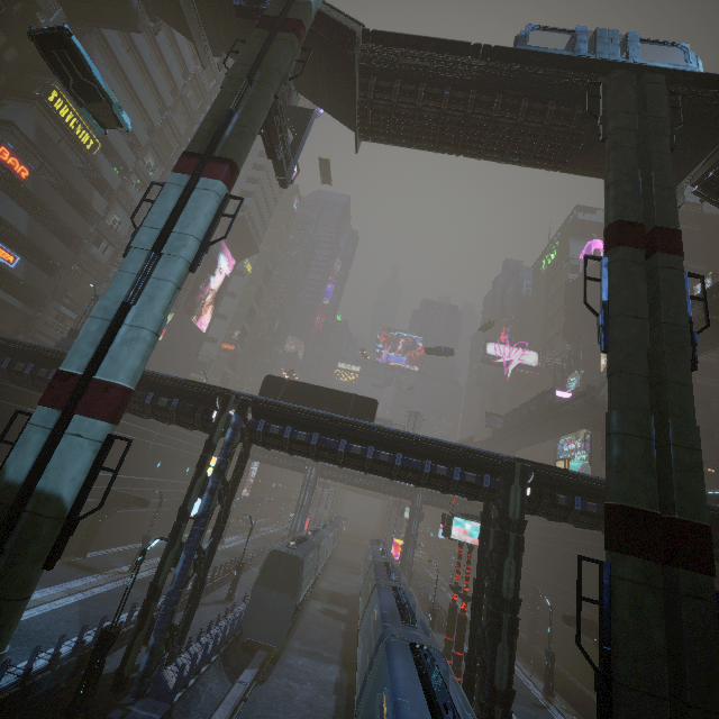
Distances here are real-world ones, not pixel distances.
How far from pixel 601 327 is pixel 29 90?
3989cm

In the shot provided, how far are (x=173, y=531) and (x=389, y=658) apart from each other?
999cm

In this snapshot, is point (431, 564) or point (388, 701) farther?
point (431, 564)

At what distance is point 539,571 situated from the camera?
123 feet

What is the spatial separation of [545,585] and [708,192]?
3516 centimetres

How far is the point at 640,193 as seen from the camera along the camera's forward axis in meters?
12.3

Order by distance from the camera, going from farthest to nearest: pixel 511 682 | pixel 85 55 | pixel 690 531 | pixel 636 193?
pixel 85 55 > pixel 511 682 > pixel 636 193 > pixel 690 531

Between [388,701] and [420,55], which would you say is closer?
[388,701]

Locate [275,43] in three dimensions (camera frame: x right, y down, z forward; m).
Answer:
(-3.72, -14.05, 15.97)

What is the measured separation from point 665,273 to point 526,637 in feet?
134

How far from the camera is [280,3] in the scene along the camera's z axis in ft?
56.0

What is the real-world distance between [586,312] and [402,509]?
147 ft

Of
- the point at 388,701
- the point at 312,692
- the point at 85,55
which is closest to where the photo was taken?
the point at 388,701

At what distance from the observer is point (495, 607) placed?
1440 centimetres

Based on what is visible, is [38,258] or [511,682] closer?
[511,682]

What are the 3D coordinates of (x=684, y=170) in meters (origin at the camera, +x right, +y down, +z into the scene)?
(18.50, -10.77, 20.45)

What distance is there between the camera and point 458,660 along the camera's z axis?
2088cm

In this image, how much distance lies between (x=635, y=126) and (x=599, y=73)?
247 inches

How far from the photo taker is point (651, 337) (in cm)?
1083

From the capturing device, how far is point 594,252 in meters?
67.2

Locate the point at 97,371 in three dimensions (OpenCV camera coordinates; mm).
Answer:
(-7650, 344, 10484)

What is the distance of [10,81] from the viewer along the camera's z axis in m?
26.8

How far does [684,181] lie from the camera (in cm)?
2083
